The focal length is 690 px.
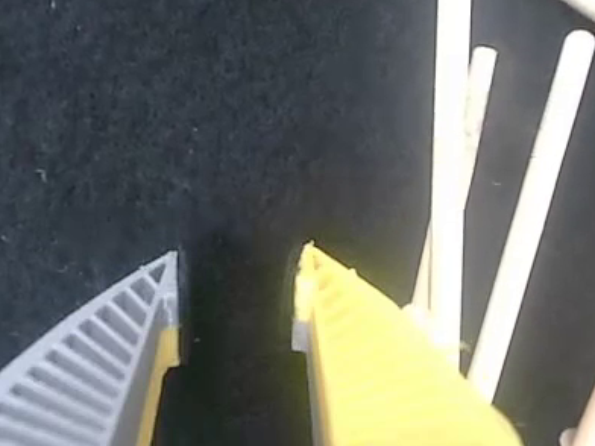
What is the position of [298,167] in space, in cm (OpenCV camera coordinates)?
(0.0, -1.0, 13.1)

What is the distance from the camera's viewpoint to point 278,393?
0.133 m

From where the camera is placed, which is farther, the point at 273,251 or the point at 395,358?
the point at 273,251

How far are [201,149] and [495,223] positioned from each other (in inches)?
2.31

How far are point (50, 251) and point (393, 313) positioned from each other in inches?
2.45

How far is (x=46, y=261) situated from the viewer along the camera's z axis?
0.124 m

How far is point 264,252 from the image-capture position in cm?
13.1

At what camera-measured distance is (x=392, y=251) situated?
0.441ft

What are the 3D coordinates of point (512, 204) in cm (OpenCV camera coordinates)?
(4.2, -0.4, 13.7)

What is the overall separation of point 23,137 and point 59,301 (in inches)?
1.20

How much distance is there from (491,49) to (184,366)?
84 millimetres

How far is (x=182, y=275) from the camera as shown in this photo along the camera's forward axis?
12.5cm

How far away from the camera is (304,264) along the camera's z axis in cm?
12.5

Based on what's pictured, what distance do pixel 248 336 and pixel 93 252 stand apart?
3.3 cm

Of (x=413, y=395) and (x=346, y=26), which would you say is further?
(x=346, y=26)

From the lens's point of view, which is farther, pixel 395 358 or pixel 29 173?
pixel 29 173

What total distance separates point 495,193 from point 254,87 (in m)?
0.051

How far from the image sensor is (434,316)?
0.428 feet

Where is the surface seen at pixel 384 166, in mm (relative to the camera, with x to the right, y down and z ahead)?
(17, -11, 133)

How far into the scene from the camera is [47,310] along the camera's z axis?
125mm

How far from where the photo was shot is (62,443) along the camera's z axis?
83 mm
